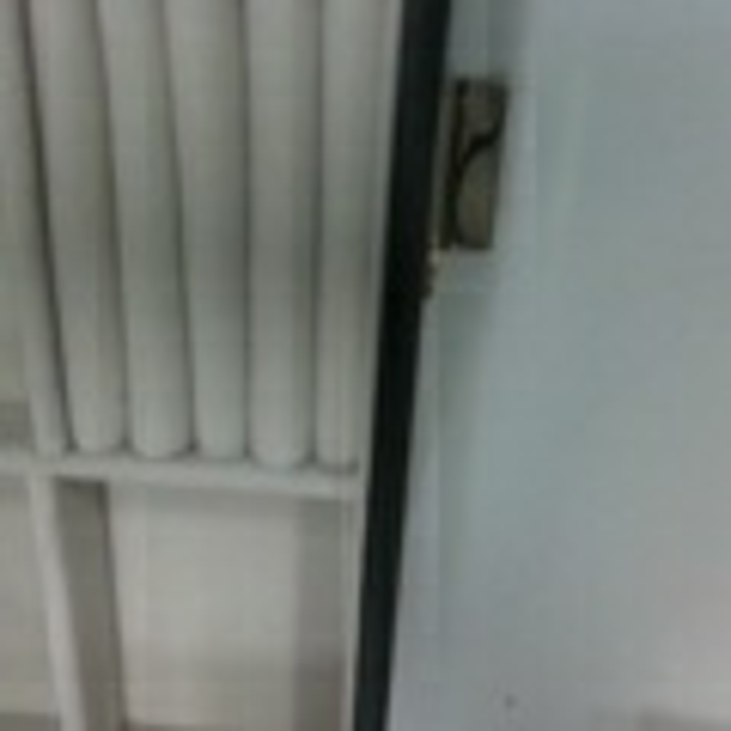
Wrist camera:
The camera sees point (252,447) at a depth of 157 millimeters.
Between point (673,636) and point (295,423), the one that lies farther from the camera is point (673,636).
Point (88,417) lies at roughly 155 millimeters from the camera.
Ranking point (606,642) and point (264,660) by depth, the farther comes out as point (606,642).
The photo places point (612,411) at a depth of 260 millimeters.
The vector from point (88,417) to point (295,423) has a length of 34 millimeters.
